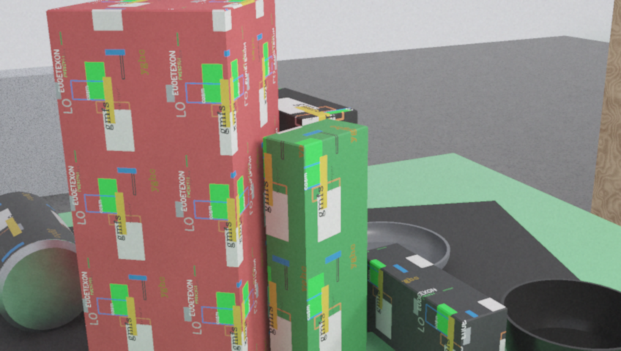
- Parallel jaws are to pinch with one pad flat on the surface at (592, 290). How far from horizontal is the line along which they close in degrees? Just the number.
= 1
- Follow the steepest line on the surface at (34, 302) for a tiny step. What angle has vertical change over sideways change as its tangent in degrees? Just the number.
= 90
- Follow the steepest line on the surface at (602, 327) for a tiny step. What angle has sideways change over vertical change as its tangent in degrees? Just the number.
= 22
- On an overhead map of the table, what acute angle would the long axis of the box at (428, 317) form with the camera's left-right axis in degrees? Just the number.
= 61
